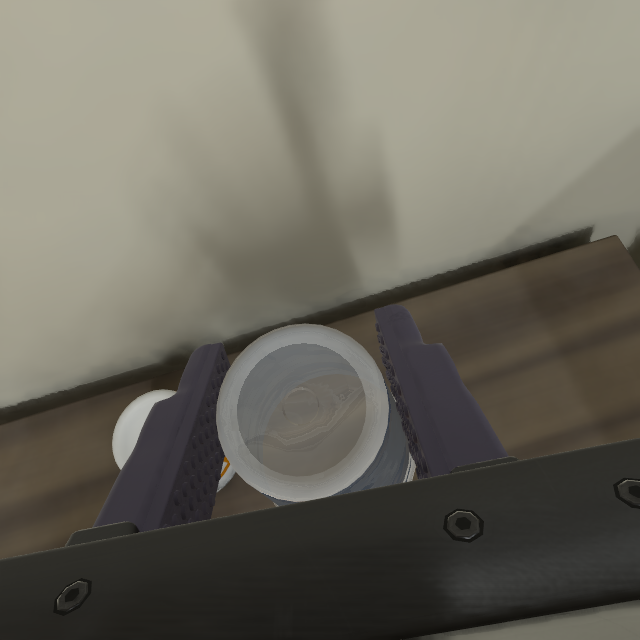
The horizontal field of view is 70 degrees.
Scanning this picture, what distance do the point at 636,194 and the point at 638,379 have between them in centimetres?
15.9

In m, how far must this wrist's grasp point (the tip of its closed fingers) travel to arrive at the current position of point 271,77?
0.121

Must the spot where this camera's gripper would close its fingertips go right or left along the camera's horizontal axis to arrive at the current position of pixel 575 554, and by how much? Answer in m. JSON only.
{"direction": "right", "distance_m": 0.033}

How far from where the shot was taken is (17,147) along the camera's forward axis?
0.191 metres

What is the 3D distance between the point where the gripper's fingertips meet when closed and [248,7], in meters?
0.126

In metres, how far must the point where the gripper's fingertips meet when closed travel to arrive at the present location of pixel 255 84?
0.120

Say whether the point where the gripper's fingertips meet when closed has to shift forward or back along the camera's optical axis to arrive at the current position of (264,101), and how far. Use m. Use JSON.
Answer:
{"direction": "forward", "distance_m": 0.051}

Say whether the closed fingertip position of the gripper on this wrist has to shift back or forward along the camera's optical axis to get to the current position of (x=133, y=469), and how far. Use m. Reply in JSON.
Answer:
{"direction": "back", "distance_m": 0.053}

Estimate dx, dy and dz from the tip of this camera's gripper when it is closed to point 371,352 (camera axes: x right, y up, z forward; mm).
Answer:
(47, -16, 213)

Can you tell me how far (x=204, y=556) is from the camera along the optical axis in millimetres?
60

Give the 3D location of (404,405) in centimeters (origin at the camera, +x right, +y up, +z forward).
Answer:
(1.9, -1.9, 10.1)

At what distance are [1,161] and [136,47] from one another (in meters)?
0.080

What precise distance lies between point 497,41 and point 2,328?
336 mm

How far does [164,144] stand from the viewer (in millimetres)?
209

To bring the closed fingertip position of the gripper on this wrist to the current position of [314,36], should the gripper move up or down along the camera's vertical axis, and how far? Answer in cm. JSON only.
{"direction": "up", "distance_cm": 12.4}

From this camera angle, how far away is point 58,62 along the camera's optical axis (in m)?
0.165

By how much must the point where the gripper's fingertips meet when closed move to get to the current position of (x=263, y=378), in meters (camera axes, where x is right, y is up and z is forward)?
(-0.040, -0.037, 0.217)

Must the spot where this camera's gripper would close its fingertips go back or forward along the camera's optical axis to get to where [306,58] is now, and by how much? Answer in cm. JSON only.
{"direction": "forward", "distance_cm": 3.8}

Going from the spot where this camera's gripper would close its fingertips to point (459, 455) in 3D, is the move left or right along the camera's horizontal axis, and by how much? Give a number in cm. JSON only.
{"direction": "right", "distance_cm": 3.0}

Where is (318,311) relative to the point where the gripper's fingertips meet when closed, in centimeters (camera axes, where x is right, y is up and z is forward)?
(0.4, 1.8, 26.5)
